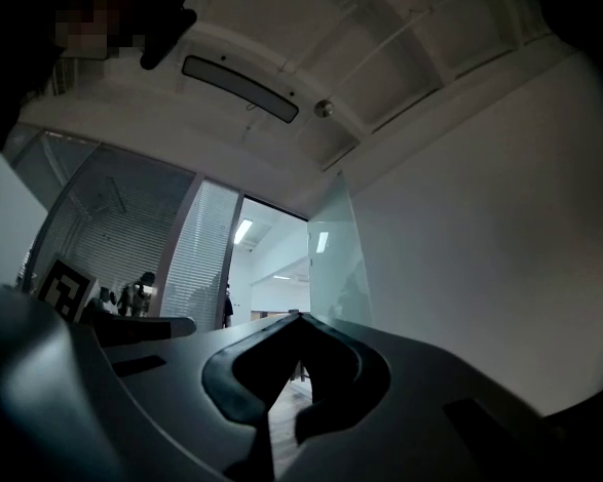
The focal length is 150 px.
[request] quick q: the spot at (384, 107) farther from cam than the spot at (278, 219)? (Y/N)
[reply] N
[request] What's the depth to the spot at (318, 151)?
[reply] 2.54m
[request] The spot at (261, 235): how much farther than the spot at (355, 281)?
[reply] 3.62m
